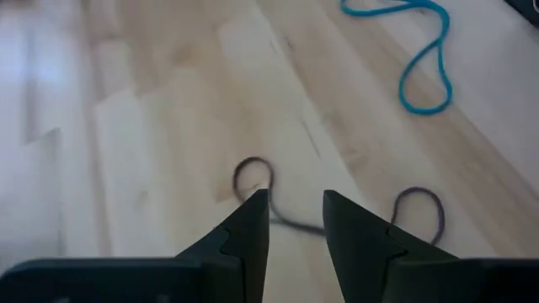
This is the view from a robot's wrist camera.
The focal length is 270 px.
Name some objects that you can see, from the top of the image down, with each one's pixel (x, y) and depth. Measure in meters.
black object: [280, 219], 0.173 m
black object: [437, 237], 0.145 m

